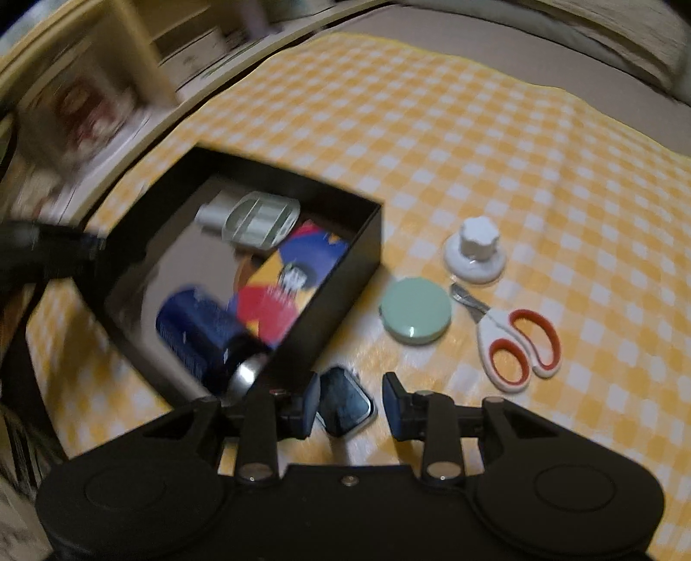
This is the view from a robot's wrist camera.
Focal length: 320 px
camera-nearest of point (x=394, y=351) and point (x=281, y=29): point (x=394, y=351)
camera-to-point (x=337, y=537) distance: 40 mm
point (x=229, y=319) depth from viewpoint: 199 mm
